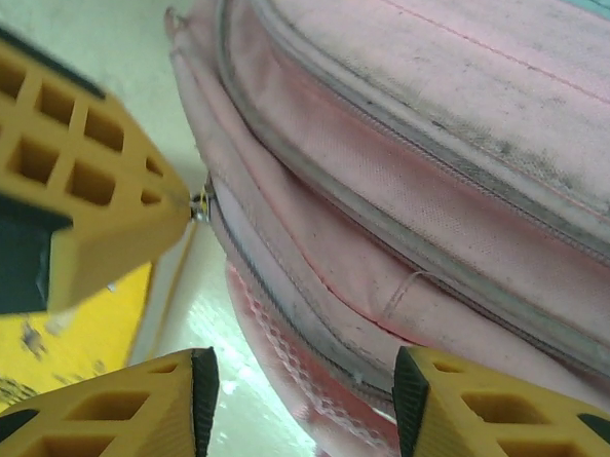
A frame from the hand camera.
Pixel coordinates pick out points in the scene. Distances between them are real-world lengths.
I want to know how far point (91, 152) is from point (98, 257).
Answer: around 0.022 m
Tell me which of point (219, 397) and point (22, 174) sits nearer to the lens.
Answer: point (22, 174)
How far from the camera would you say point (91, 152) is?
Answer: around 0.084 m
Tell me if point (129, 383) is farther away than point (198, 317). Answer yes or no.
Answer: no
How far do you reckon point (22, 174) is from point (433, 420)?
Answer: around 0.089 m
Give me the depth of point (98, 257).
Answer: around 0.081 m
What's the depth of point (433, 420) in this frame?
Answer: around 0.069 m
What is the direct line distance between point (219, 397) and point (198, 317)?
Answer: around 0.041 m
